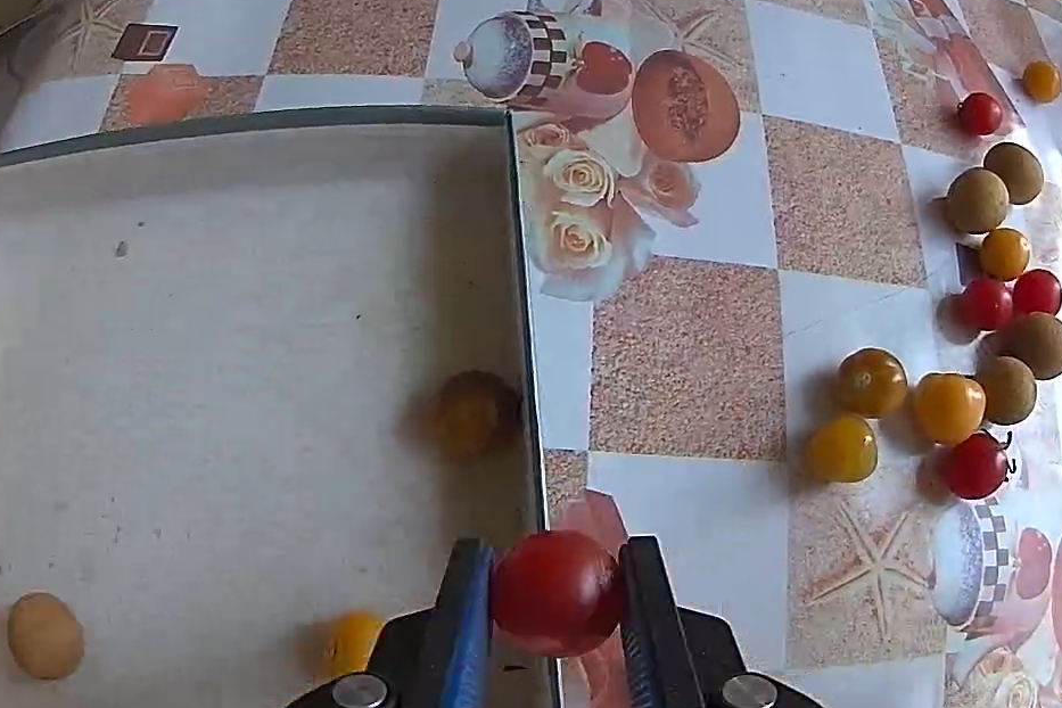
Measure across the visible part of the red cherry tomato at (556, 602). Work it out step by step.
Actual size ~ 2.2 cm
Edge pixels: (556, 529), (556, 658)
Size in the image = 658 - 529 = 129 px
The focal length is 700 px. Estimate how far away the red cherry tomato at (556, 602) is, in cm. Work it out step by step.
Distance from the camera = focal length * actual size / size in the image = 700 * 2.2 / 129 = 11.9 cm
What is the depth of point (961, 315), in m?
0.235
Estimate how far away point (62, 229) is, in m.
0.200
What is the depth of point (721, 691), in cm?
7.6
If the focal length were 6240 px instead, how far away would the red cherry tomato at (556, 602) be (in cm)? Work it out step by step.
Distance from the camera = focal length * actual size / size in the image = 6240 * 2.2 / 129 = 106.4 cm
